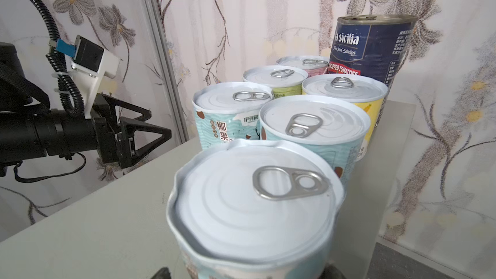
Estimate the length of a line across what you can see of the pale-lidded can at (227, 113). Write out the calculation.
Real size ≈ 5.8 cm
Endpoints: (195, 119), (261, 107)
Apparent size = √((261 - 195)² + (119 - 107)²) = 67 px
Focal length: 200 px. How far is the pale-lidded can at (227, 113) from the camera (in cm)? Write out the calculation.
Depth = focal length · real size / apparent size = 200 · 5.8 / 67 = 17.3 cm
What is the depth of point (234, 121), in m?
0.154
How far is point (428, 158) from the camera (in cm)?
41.5
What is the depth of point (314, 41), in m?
0.437
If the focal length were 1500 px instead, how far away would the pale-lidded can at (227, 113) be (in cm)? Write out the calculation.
Depth = focal length · real size / apparent size = 1500 · 5.8 / 67 = 129.9 cm
